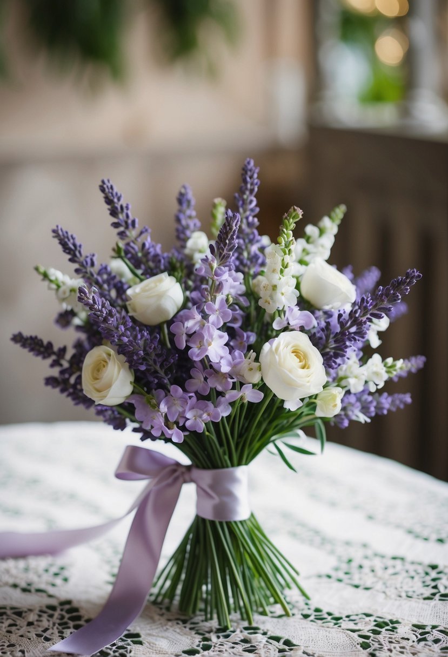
required jaw opening for the lilac flower cluster near column 368, row 406 = 2.3 cm.
the white flower cluster near column 276, row 282 measured width = 2.8 cm.
width of the bouquet in scene = 26.2 cm.
straight-line distance the white rose near column 292, row 367 to the lilac flower cluster near column 368, row 406 = 10.8 cm.
breadth of the white rose near column 292, row 367 = 4.3 cm.
d(the lavender sprig near column 248, row 222, the bouquet near column 222, row 362) = 11.6 cm.
